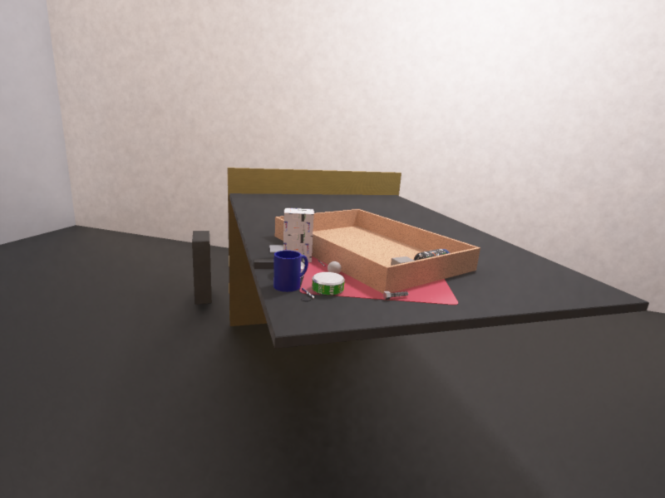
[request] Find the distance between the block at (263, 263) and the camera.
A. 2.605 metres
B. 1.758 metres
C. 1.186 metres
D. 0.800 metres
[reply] C
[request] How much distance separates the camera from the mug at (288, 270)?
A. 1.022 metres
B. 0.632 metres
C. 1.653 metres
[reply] A
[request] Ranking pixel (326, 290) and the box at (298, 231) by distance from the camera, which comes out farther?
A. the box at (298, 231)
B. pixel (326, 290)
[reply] A
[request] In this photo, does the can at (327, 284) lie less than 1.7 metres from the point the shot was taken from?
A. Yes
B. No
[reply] A
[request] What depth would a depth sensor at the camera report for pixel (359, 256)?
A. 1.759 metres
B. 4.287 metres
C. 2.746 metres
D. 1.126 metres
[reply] D
